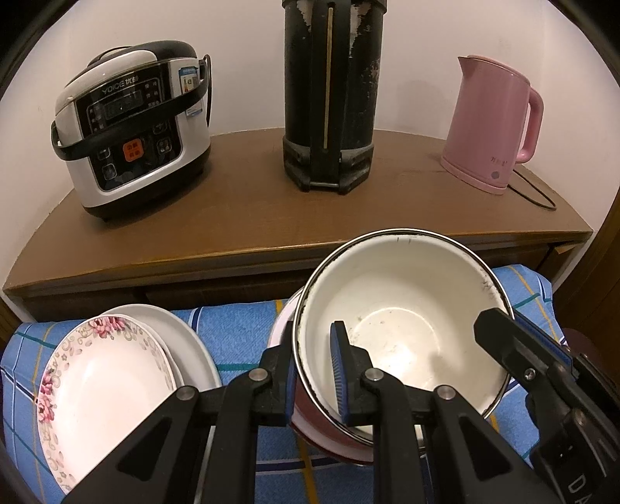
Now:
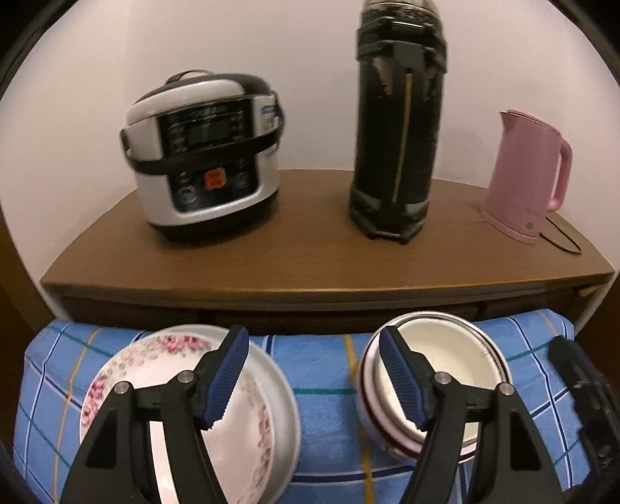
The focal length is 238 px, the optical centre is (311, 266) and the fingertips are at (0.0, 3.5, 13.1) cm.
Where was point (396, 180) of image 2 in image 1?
[325, 122]
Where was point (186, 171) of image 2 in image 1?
[105, 148]
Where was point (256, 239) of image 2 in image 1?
[184, 205]
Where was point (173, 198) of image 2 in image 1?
[97, 178]
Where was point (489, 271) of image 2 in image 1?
[446, 223]
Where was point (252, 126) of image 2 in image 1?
[170, 89]
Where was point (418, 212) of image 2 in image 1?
[356, 157]
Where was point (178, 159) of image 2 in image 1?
[96, 137]
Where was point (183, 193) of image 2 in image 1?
[105, 171]
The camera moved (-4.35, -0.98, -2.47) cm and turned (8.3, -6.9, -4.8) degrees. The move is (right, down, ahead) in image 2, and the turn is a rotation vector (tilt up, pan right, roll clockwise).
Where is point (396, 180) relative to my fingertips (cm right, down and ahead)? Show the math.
In image 1: (325, 122)
Lens distortion: too large to triangulate
Depth by eye ~ 23.2 cm
Right of the camera ~ 9.1 cm
Down from the camera ~ -9.3 cm
Offset = (right, down, depth) - fingertips = (9.1, -9.3, 23.2) - (0.0, 3.5, 13.1) = (9.1, -12.8, 10.1) cm
Between the fingers? no
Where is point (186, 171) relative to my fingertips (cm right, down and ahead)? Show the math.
In image 1: (105, 148)
Lens distortion: too large to triangulate
Depth by eye ~ 21.0 cm
Right of the camera ~ -13.1 cm
Down from the camera ~ -9.9 cm
Offset = (right, down, depth) - fingertips = (-13.1, -9.9, 21.0) - (0.0, 3.5, 13.1) = (-13.1, -13.4, 7.9) cm
Between the fingers? no
